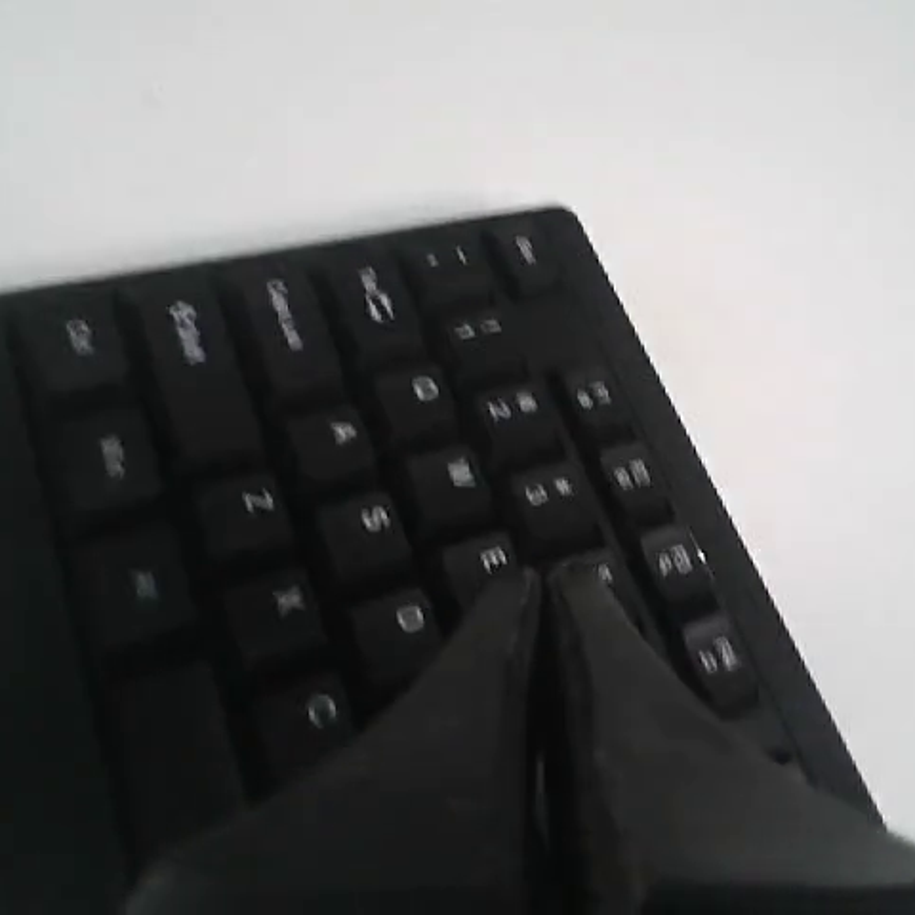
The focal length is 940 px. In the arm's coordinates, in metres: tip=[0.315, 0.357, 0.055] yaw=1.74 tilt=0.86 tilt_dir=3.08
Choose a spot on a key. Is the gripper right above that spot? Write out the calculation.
Key: at (178, 757)
Going straight down, the gripper lands at: (435, 756)
Error right in the image ~ -0.045 m
Error up in the image ~ -0.004 m
Image right, in the arm's axes = (cos(yaw), sin(yaw)) = (cos(1.74), sin(1.74)) = (-0.168, 0.986)
Image up, in the arm's axes = (-sin(yaw), cos(yaw)) = (-0.986, -0.168)
Move = error right * image right + error up * image up = -0.045 * (-0.168, 0.986) + (-0.004) * (-0.986, -0.168) = (0.012, -0.044) m
Target = tip + move = (0.315, 0.357) + (0.012, -0.044) = (0.327, 0.313) m
Distance to move = sqrt(0.012**2 + (-0.044)**2) = 0.046 m
Lined up (within 0.02 m)? 0.046 >= 0.02, so no
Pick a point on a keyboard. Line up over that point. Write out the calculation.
Keyboard: at (237, 485)
Going straight down, the gripper lands at: (435, 756)
Error right in the image ~ -0.043 m
Error up in the image ~ 0.043 m
Image right, in the arm's axes = (cos(yaw), sin(yaw)) = (cos(1.74), sin(1.74)) = (-0.168, 0.986)
Image up, in the arm's axes = (-sin(yaw), cos(yaw)) = (-0.986, -0.168)
Move = error right * image right + error up * image up = -0.043 * (-0.168, 0.986) + 0.043 * (-0.986, -0.168) = (-0.035, -0.050) m
Target = tip + move = (0.315, 0.357) + (-0.035, -0.050) = (0.280, 0.307) m
Distance to move = sqrt((-0.035)**2 + (-0.050)**2) = 0.061 m
Lined up to begin with (within 0.02 m)? 0.061 >= 0.02, so no
